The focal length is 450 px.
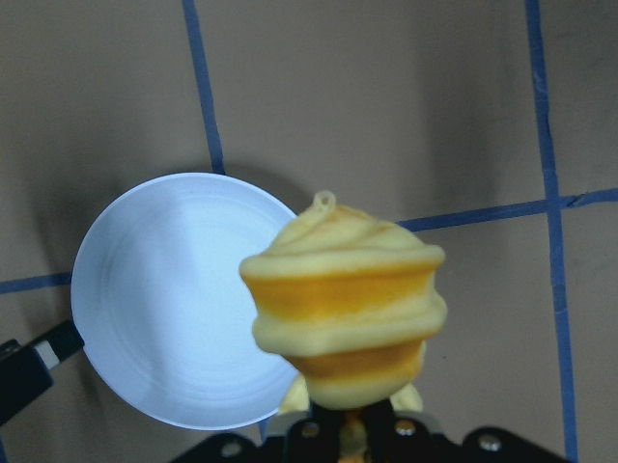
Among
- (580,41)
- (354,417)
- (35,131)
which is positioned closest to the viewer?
(354,417)

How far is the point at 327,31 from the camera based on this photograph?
32.1 cm

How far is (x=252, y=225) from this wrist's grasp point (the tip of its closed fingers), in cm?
20.0

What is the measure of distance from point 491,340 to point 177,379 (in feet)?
0.830

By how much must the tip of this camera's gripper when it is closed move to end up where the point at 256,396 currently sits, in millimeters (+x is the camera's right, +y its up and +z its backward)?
(-55, -72, -193)

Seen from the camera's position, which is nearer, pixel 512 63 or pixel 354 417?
pixel 354 417

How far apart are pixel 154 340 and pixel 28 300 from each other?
0.111m

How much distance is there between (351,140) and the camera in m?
0.333

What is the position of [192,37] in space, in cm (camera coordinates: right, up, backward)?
(-8.6, 14.3, -32.6)

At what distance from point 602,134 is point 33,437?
1.697 feet

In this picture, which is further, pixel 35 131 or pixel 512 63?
pixel 35 131

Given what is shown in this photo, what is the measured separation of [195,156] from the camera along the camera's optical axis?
34.1 centimetres

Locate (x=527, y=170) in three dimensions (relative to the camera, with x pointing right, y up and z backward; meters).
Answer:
(0.161, 0.047, -0.331)

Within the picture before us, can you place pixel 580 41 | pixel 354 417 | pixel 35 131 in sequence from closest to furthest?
pixel 354 417
pixel 580 41
pixel 35 131

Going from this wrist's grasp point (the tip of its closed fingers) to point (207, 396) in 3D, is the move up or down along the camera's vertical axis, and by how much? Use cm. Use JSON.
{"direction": "down", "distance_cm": 7.5}

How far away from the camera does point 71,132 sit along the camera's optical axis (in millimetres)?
341

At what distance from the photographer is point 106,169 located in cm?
34.6

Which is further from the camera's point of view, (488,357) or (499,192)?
(488,357)

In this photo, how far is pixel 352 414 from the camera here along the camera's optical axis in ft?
0.412

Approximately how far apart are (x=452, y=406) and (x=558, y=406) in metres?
0.085

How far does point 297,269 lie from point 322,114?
0.234 meters

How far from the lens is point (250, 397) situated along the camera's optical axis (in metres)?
0.355

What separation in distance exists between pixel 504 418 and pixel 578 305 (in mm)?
109

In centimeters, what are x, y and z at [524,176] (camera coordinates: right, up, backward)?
(15.9, 4.2, -33.2)

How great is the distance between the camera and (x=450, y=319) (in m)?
0.352

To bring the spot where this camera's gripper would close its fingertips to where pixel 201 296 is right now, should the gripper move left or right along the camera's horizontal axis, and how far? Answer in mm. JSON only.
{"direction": "left", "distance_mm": 98}

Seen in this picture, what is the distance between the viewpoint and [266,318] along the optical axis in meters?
0.125
